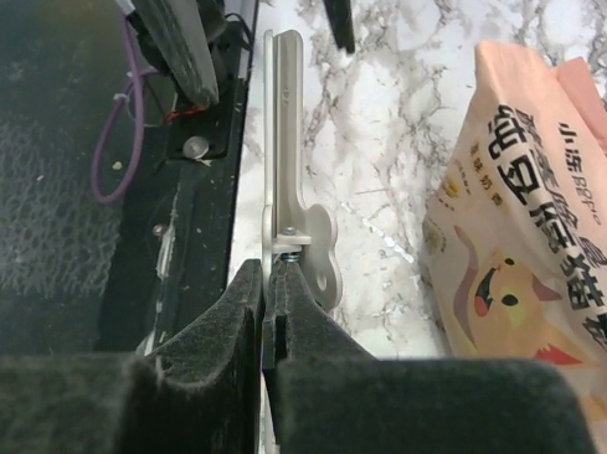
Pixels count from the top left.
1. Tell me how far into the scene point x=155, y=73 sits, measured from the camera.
59.7 cm.
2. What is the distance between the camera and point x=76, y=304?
48.9 cm.
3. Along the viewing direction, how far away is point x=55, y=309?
49.2 cm.
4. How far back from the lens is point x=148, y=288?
48.2 cm.
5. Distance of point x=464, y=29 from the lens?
53.9 cm.
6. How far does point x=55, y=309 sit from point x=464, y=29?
53.2 cm.
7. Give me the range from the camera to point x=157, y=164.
54.2 cm.
